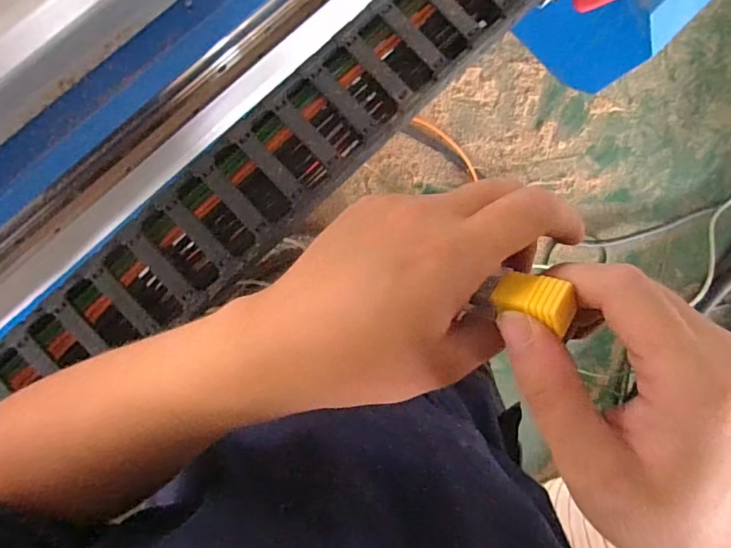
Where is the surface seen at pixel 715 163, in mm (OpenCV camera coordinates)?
(977, -311, 1300)

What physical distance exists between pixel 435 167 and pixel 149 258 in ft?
2.709

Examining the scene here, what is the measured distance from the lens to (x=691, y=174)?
1306 millimetres

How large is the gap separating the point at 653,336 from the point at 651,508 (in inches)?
2.30

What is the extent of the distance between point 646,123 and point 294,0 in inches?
43.80

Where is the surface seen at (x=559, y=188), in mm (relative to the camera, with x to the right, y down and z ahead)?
(527, -236, 1292)

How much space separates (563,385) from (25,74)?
665 millimetres

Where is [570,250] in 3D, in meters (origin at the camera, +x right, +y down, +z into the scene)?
(0.560, -0.069, 1.314)

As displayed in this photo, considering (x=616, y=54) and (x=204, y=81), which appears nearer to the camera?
(x=204, y=81)

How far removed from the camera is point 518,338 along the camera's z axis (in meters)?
0.186

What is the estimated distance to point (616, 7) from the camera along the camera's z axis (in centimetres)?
63.7

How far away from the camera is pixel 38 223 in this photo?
0.617 m

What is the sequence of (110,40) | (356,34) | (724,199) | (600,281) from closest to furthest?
(600,281) < (110,40) < (356,34) < (724,199)

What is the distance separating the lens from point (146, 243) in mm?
686

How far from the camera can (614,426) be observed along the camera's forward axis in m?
0.183

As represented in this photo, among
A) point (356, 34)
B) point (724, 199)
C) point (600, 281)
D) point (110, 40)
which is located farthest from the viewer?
point (724, 199)

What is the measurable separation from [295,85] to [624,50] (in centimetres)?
47.9

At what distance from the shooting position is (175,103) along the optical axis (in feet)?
2.023

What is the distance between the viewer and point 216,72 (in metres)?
0.624

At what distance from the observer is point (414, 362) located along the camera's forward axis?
19.3 centimetres

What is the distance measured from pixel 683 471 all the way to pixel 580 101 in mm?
1358

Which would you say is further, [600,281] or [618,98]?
[618,98]

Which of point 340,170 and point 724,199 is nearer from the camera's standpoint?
point 340,170
